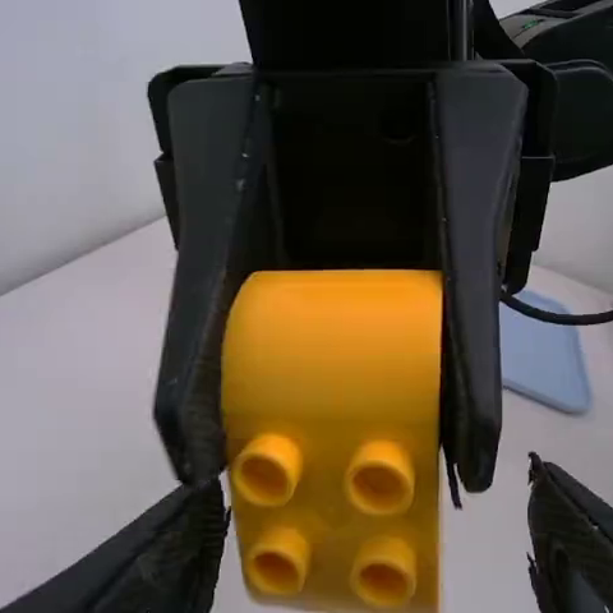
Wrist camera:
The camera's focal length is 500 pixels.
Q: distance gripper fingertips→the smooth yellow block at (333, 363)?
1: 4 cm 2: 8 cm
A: 1
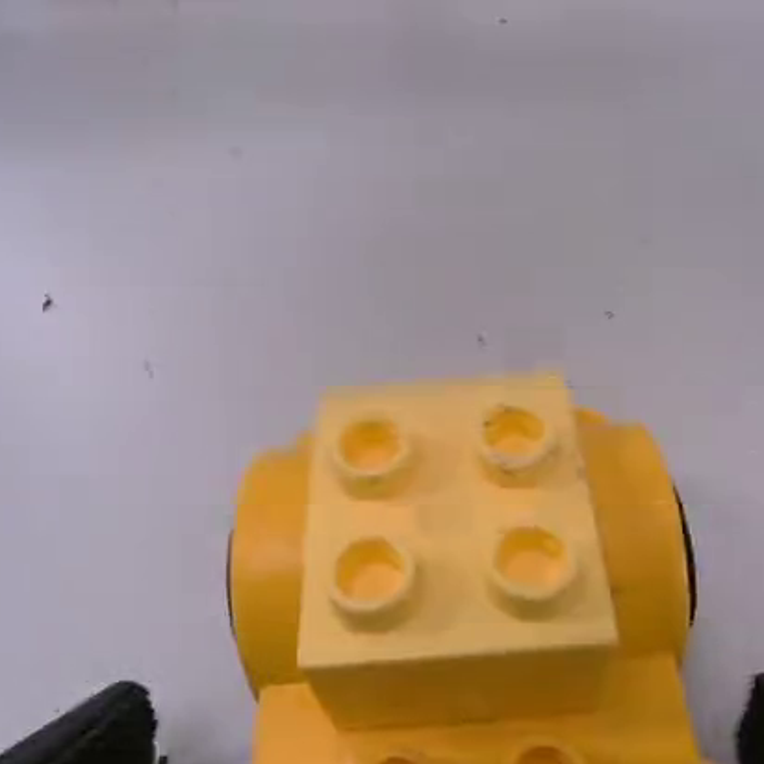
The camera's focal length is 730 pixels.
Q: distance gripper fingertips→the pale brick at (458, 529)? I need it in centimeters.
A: 3 cm
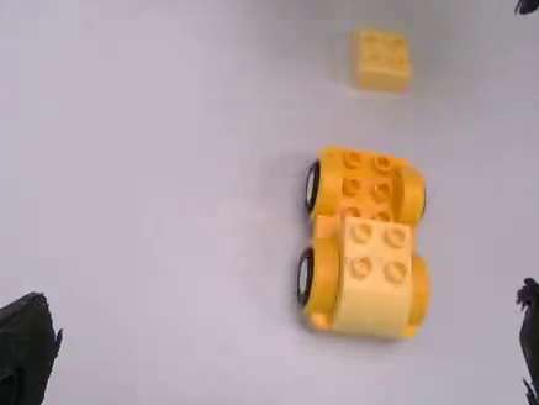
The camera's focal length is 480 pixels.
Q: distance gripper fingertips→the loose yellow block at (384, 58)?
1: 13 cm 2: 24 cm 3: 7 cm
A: 2
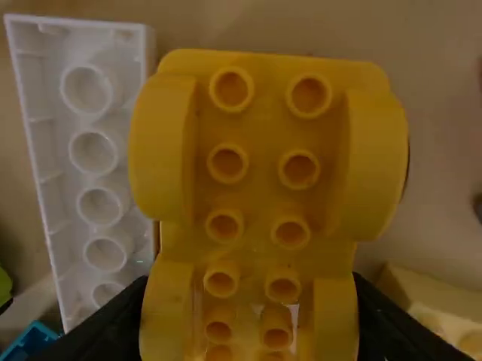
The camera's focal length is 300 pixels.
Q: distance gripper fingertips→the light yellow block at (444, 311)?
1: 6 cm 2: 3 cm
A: 1
